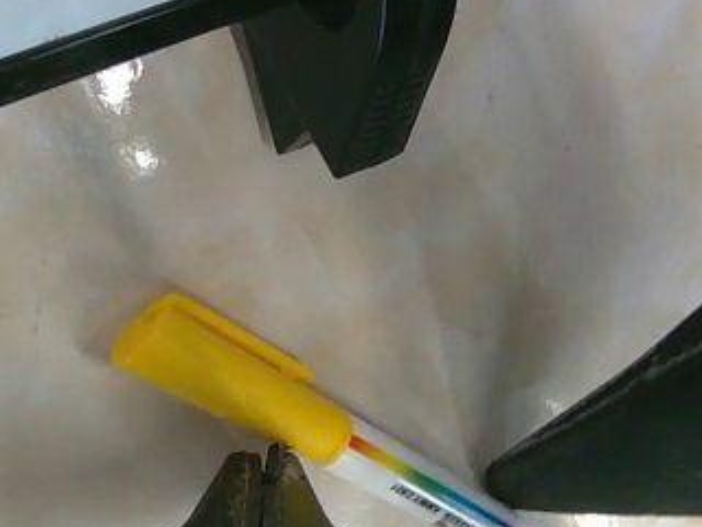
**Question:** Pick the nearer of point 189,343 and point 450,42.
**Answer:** Point 189,343

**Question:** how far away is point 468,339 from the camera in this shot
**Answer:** Roughly 17.2 cm

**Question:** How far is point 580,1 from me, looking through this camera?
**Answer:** Roughly 17.3 cm

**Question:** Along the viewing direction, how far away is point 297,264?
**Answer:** Roughly 14.7 cm

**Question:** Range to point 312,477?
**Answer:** Roughly 15.5 cm

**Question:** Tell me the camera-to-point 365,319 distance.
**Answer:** Roughly 15.7 cm

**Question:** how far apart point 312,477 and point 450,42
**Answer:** Roughly 8.1 cm

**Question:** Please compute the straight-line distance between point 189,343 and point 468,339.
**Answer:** Roughly 6.3 cm

